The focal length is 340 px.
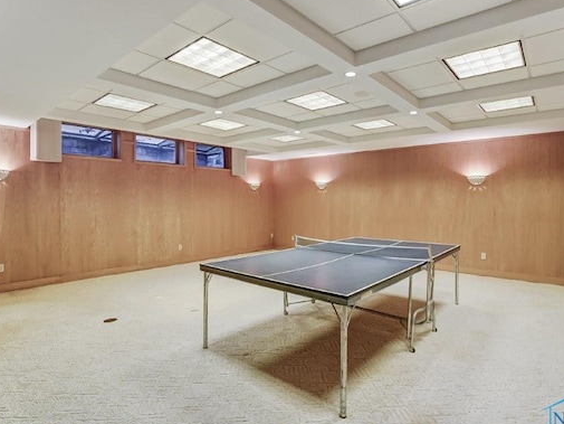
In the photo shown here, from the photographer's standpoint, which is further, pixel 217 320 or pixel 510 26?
pixel 217 320

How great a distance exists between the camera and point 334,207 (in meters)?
8.40

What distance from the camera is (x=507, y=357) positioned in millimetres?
2841

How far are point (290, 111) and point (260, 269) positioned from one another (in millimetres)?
2788

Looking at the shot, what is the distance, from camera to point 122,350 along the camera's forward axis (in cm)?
327

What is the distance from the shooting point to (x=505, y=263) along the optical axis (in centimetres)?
575

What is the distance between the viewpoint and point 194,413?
7.41 feet

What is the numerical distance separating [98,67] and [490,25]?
127 inches

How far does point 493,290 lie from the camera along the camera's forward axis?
16.4 ft

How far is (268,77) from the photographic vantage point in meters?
3.76

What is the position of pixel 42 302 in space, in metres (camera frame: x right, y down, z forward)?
(-3.24, 1.24, 4.87)

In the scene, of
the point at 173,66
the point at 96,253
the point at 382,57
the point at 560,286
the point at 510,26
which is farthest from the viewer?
the point at 96,253

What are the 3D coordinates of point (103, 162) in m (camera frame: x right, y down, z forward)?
(-3.29, -0.91, 6.53)

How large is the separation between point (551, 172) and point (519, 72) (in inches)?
117

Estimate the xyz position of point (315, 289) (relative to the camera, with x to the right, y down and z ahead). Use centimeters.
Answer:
(24, 54, 234)

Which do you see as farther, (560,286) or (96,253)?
(96,253)

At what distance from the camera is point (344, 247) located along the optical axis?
14.9 feet

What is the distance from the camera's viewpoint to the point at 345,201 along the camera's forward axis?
815cm

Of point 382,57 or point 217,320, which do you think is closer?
point 382,57

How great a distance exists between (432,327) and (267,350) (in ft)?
5.90

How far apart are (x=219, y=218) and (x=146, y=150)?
228 cm

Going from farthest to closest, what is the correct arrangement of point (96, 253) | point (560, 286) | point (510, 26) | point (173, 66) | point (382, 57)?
point (96, 253), point (560, 286), point (173, 66), point (382, 57), point (510, 26)

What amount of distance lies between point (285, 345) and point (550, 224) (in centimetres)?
505
